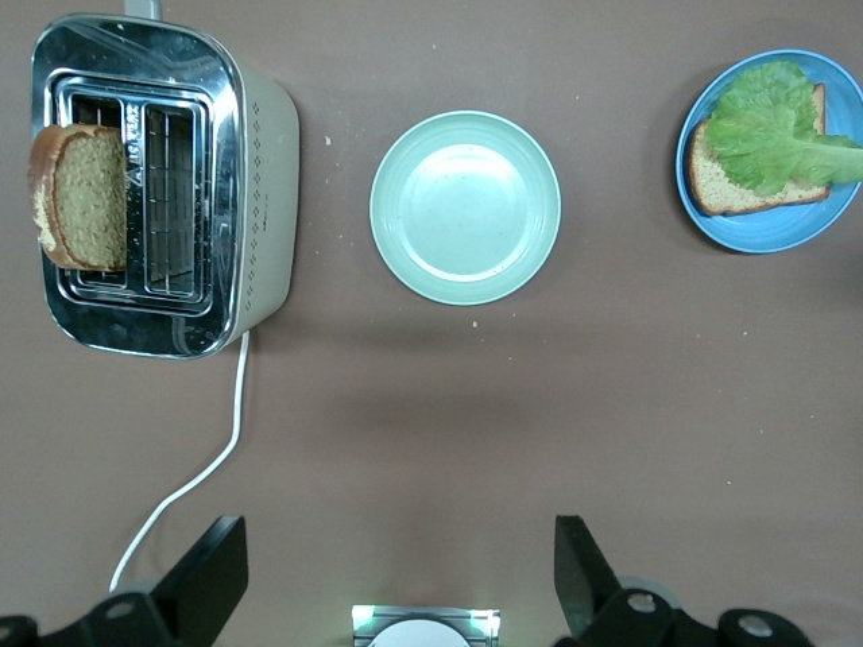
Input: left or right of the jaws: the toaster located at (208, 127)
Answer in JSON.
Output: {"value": "left"}
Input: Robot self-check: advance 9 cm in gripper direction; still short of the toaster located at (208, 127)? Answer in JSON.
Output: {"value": true}
